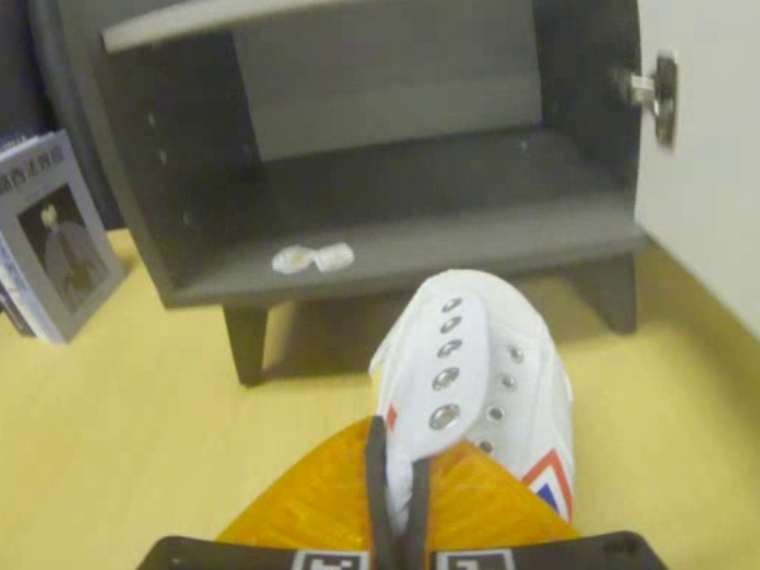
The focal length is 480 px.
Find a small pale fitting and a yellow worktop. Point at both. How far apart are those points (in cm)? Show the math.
Small pale fitting: at (312, 258), depth ≈ 33.6 cm
Yellow worktop: at (68, 438), depth ≈ 32.6 cm
Difference across the image ≈ 31.4 cm
Depth difference = 33.6 - 32.6 = 1.0 cm
Distance = √(difference across the image² + depth difference²) = √(31.4² + 1.0²) = 31.4 cm
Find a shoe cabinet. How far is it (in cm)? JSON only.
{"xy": [360, 28], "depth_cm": 49.1}
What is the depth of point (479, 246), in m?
0.325
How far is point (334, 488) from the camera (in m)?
0.101
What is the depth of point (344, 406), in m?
0.361
